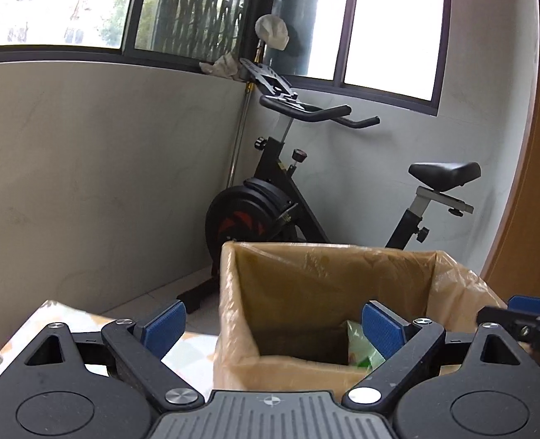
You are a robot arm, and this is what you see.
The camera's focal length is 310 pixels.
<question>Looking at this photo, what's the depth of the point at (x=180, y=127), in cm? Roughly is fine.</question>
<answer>about 121 cm</answer>
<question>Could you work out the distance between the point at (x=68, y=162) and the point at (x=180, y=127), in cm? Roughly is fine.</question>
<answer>about 50 cm</answer>
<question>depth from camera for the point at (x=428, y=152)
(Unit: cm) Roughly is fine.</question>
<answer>about 108 cm</answer>
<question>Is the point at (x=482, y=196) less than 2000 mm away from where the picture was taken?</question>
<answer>yes</answer>
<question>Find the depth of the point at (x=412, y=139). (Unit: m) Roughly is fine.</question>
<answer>about 1.10 m</answer>
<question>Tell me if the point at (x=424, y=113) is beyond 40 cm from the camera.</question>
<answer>yes</answer>
